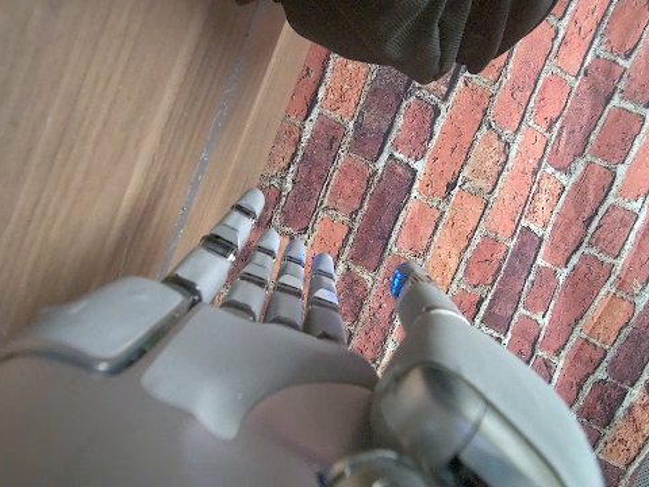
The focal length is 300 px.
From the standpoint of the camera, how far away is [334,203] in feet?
1.759

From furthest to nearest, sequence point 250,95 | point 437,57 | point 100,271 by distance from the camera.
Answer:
point 250,95 > point 437,57 > point 100,271

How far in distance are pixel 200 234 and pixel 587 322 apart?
0.721 meters

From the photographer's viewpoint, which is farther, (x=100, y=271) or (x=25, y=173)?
(x=100, y=271)

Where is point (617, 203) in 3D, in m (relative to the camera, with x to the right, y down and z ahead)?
(0.534, -0.066, 0.577)

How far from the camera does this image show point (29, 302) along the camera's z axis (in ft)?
0.388

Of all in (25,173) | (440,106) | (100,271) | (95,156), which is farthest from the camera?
(440,106)

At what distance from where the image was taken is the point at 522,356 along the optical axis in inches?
23.52

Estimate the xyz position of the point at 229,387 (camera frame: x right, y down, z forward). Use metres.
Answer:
(-0.020, 0.028, 0.060)

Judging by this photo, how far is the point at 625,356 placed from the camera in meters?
0.603

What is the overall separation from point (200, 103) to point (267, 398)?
0.197m

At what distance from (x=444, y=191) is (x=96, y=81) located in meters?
0.529

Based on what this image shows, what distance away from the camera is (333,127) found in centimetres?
52.1

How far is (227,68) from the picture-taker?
225 mm

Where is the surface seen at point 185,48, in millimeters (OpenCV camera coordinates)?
(-76, -98, 164)

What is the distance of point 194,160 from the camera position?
0.738 feet

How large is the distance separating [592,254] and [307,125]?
0.576 m

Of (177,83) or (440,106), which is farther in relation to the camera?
(440,106)

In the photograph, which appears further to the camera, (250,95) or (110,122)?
(250,95)

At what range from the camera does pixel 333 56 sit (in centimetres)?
51.0

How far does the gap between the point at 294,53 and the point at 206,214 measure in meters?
0.253

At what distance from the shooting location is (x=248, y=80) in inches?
10.87

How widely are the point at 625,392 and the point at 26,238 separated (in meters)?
0.909
